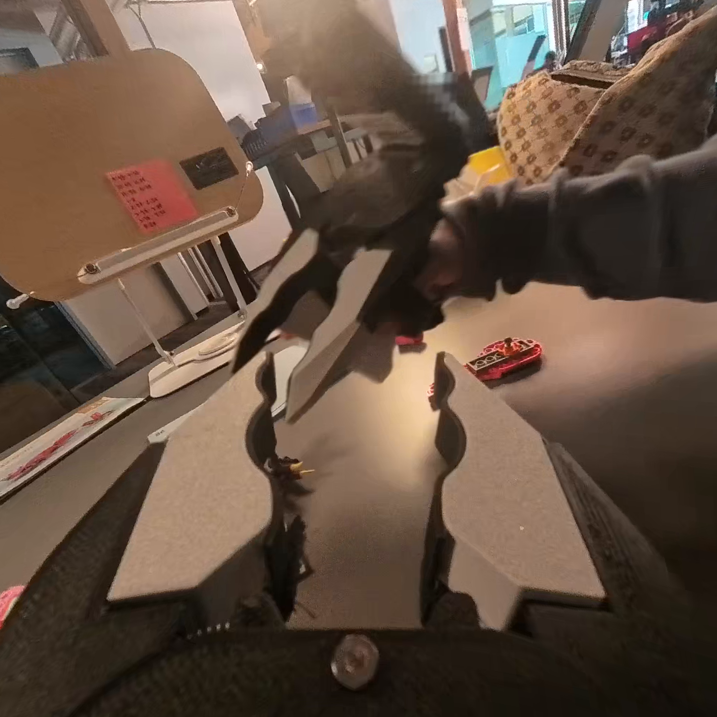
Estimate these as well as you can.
1. Estimate the camera's range to the dark table located at (600, 433). (in cm)
Depth: 21.3 centimetres.
2. How far does the point at (606, 303) lie from the point of view of this shot? (in cm)
Roughly 33.7 centimetres.
3. distance from camera to the point at (138, 678)? (in cm)
It's roughly 4.5 centimetres from the lens.
4. How far is the dark table located at (600, 433) from the white stand located at (174, 375)? (in cm)
approx 52.9 centimetres
